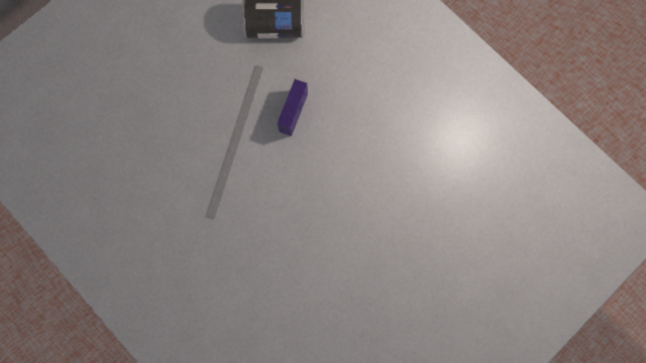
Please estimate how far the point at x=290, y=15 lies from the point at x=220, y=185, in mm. 325
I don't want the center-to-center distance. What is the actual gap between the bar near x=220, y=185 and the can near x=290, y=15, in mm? 49
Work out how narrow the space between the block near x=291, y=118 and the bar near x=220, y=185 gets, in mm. 64
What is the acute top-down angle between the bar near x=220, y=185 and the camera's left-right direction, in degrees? 74
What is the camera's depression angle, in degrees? 78
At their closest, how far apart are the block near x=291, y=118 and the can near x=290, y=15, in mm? 89
